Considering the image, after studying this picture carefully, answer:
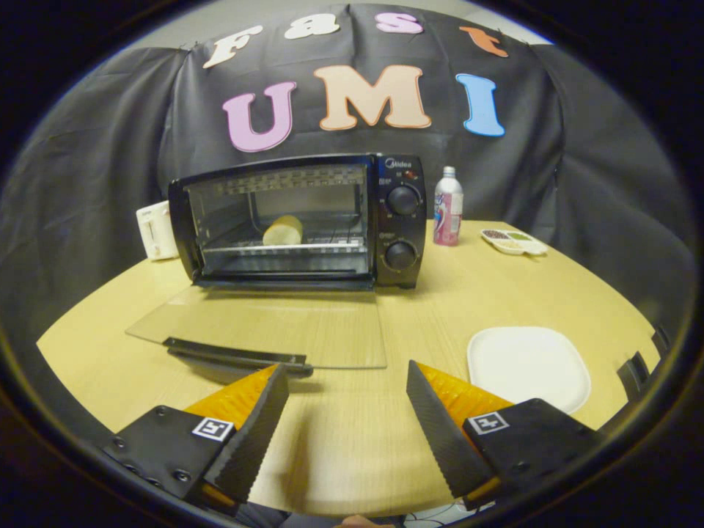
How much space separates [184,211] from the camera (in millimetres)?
283

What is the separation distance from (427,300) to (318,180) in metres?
0.235

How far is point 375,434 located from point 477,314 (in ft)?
0.714

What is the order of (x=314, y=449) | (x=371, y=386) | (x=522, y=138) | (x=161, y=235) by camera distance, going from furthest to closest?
(x=522, y=138) → (x=161, y=235) → (x=371, y=386) → (x=314, y=449)

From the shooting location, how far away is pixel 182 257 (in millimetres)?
311

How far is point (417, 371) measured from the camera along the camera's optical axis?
0.125 m

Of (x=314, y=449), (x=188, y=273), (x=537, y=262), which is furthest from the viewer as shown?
(x=537, y=262)

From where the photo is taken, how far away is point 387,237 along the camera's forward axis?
0.961 feet

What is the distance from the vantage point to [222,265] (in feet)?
1.181

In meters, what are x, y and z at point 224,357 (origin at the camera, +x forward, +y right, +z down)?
(0.158, -0.101, 0.084)

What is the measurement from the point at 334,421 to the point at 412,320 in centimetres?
16.7

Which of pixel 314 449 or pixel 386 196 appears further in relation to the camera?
pixel 386 196

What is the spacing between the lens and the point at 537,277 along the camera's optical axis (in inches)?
14.17

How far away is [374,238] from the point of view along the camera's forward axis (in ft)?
0.975

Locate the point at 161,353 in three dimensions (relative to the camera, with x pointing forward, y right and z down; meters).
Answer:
(0.222, -0.253, 0.132)

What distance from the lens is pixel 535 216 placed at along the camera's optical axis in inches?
29.66

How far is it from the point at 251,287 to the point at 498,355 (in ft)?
1.111

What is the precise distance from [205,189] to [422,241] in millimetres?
336

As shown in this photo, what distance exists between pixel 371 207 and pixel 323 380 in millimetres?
222

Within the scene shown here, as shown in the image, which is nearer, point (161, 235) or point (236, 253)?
point (236, 253)

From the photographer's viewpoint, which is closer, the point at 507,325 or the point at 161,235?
the point at 507,325

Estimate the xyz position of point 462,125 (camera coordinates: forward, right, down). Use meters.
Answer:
(0.603, 0.364, -0.527)

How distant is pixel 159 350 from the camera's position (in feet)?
0.741
